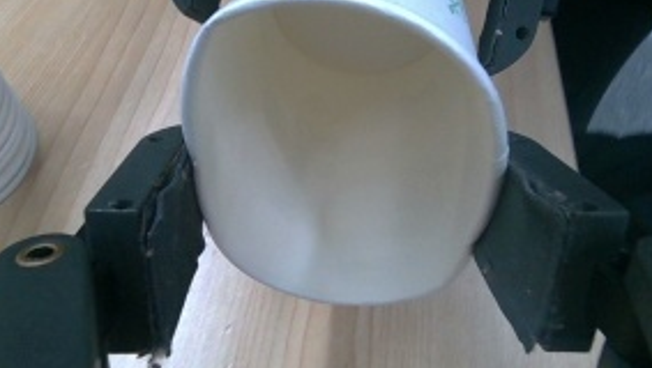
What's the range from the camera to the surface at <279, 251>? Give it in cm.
10.4 cm.
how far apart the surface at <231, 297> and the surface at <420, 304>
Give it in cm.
7.0 cm.
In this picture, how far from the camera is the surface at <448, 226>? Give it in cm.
9.9 cm.
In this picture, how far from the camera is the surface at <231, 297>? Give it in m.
0.184 m.
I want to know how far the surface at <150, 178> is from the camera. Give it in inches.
3.1 in.
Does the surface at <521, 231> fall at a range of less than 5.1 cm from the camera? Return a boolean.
False
